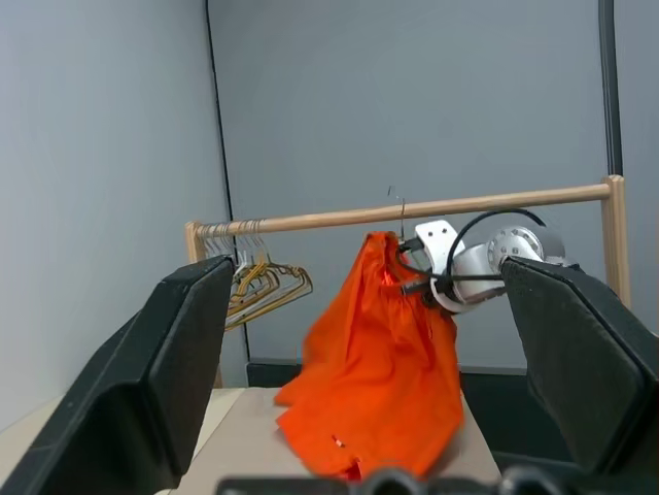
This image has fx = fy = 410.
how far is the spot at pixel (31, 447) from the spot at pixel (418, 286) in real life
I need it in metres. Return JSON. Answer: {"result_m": 0.456}
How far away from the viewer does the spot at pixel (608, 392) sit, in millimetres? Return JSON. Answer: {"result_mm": 66}
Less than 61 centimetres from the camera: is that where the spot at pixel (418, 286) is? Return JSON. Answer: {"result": true}
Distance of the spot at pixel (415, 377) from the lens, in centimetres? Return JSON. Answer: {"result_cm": 53.2}
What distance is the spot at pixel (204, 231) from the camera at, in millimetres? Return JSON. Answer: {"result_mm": 752}
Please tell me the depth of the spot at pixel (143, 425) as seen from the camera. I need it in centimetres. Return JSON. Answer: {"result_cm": 6.4}
